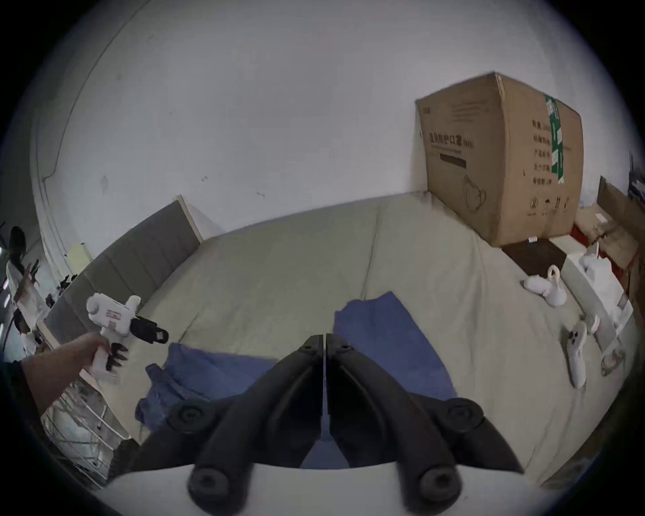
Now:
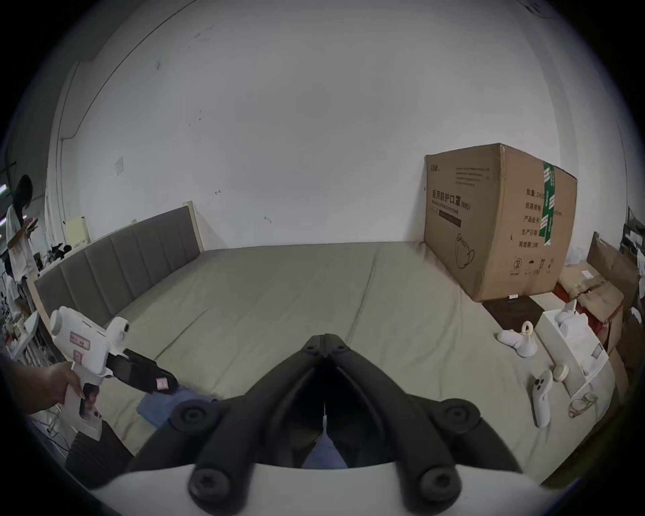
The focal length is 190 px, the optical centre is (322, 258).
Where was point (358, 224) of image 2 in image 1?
[355, 181]
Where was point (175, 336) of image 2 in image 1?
[181, 333]
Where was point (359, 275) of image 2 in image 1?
[363, 233]
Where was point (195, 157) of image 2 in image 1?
[174, 150]
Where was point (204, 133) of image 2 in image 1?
[178, 125]
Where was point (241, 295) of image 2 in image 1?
[241, 277]
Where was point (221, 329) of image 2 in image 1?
[225, 316]
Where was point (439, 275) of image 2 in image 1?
[450, 223]
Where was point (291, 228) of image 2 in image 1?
[285, 199]
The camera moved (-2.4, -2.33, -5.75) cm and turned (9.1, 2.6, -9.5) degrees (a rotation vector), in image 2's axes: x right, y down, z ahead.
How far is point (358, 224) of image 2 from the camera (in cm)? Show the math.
In image 1: (355, 181)
Lens distortion: small
Without the rotation = (355, 181) rotated by (-9.1, -2.6, 9.5) degrees = (354, 220)
Shift in x = 354 − 358 = -4 px, too small to triangulate
Depth ≈ 105.4 cm
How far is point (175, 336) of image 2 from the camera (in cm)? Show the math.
In image 1: (181, 333)
Lens distortion: too large to triangulate
Depth ≈ 44.7 cm
